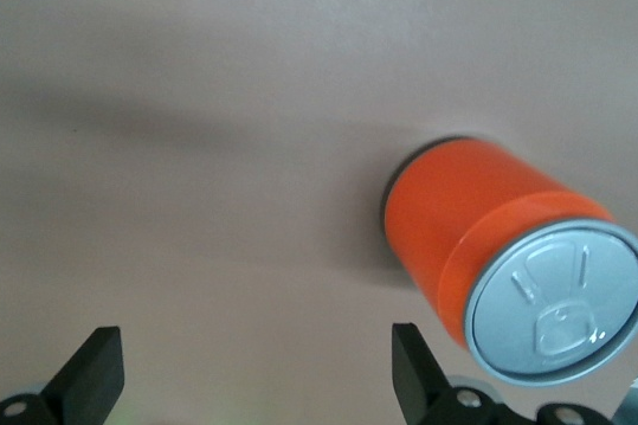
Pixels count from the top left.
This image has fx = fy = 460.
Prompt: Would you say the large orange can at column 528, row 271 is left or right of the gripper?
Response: Right

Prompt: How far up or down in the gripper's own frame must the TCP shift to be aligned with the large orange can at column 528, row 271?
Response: 4.9 centimetres down

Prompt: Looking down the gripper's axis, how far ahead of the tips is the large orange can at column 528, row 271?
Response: 19.4 centimetres

